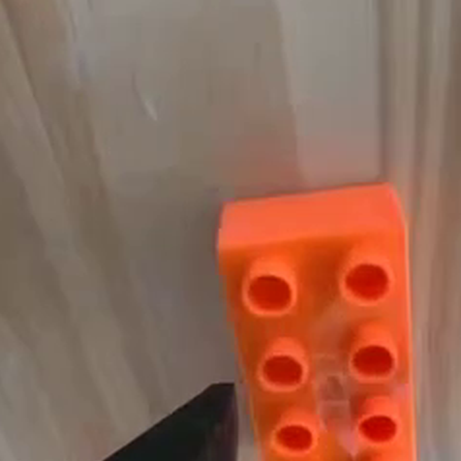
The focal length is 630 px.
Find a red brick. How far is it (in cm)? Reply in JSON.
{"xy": [322, 345], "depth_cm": 11.3}
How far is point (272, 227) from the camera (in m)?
0.109
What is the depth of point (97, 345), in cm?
13.5
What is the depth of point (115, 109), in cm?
11.1
